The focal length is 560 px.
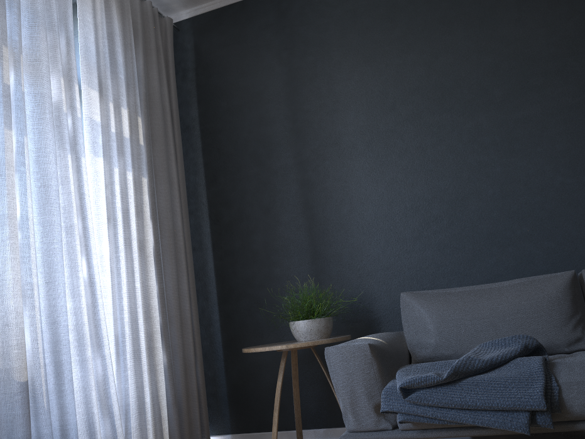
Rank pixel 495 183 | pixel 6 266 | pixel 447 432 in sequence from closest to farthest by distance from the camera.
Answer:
pixel 6 266, pixel 447 432, pixel 495 183

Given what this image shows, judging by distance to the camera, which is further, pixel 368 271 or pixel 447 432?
pixel 368 271

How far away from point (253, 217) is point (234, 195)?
21 cm

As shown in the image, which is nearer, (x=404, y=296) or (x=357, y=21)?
(x=404, y=296)

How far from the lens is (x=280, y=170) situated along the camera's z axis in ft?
11.8

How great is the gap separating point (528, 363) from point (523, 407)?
25cm

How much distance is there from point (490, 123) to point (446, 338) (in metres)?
1.28

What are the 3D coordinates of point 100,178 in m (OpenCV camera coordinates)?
(-0.93, -0.20, 2.69)

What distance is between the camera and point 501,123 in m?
3.20

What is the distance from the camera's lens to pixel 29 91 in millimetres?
2348

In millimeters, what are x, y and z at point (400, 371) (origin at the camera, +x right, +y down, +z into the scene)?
(462, 650, 2390)

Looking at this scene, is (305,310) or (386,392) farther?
(305,310)

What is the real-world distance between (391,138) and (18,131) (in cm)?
208

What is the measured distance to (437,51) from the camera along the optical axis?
3379mm

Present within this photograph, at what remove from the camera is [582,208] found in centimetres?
301

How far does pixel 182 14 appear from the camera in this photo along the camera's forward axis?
400 centimetres

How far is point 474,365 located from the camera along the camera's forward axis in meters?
2.27

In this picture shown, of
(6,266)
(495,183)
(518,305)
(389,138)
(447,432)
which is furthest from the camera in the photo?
(389,138)

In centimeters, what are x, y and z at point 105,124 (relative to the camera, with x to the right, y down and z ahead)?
(-94, -48, 277)

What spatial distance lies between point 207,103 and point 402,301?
1.92 m

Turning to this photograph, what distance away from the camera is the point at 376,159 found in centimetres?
341

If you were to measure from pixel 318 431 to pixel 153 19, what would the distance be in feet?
8.83

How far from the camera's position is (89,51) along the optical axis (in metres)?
2.81
